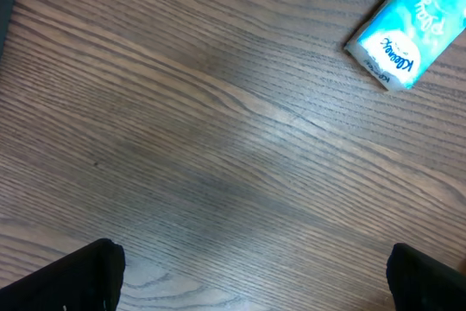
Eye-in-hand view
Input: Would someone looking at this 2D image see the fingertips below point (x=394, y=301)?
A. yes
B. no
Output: B. no
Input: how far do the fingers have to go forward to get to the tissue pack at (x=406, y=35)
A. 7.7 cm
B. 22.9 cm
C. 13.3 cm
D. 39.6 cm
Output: C. 13.3 cm
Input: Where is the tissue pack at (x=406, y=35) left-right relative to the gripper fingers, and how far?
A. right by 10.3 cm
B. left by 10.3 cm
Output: A. right by 10.3 cm
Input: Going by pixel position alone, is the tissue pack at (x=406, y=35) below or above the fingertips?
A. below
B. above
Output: B. above
